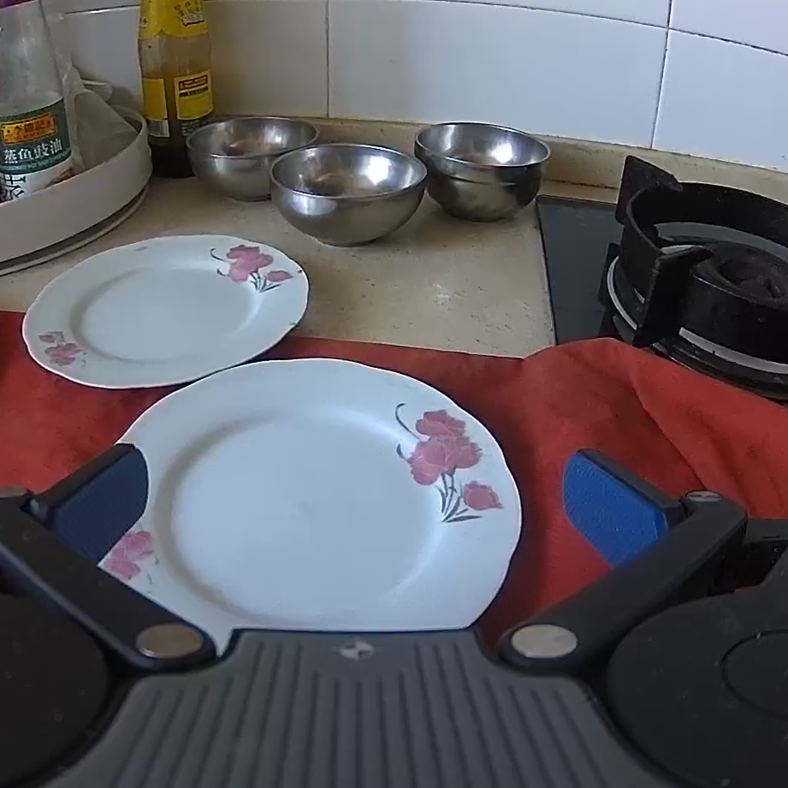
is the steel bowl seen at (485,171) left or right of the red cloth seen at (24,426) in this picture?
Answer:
Right
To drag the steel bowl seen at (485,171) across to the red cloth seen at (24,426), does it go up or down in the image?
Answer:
Down
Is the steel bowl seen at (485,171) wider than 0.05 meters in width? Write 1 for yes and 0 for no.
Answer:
1
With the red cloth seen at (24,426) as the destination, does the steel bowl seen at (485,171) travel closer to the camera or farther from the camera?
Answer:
Closer
